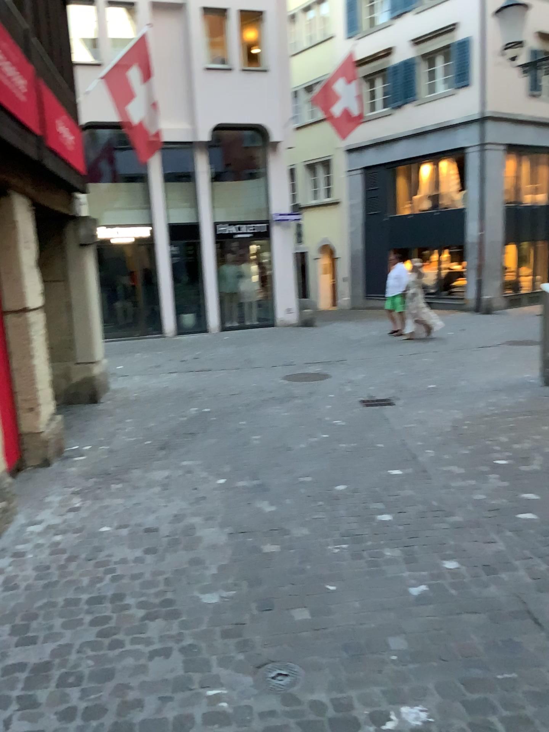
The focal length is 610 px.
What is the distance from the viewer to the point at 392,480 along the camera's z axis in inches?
167

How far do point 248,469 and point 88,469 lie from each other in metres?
1.27

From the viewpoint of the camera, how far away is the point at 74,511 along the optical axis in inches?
152

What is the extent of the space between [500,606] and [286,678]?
40.2 inches

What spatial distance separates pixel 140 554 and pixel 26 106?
3.16 m

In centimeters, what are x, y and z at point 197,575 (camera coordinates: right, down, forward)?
(-37, 106, 296)

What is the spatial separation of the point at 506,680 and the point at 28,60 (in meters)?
4.74

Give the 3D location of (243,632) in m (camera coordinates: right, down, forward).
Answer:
(-0.12, 1.12, 2.47)

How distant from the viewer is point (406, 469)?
14.7 ft

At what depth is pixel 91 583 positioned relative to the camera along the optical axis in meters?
2.92

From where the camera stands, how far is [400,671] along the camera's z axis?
219 centimetres

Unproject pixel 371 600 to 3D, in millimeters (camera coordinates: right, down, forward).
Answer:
(435, 1072, 2682)

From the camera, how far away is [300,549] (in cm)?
322

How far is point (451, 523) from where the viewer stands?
11.5 feet

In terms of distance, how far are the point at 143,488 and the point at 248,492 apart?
76 centimetres

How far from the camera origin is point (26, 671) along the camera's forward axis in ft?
7.34

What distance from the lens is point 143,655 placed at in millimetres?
2332
